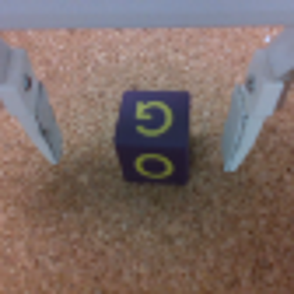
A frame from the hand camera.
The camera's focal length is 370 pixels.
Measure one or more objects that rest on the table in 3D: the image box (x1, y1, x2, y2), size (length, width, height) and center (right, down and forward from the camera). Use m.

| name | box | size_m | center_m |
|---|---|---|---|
| dark purple cube | [116, 91, 189, 186] | [0.034, 0.034, 0.035] | [0.005, -0.004, 0.188] |

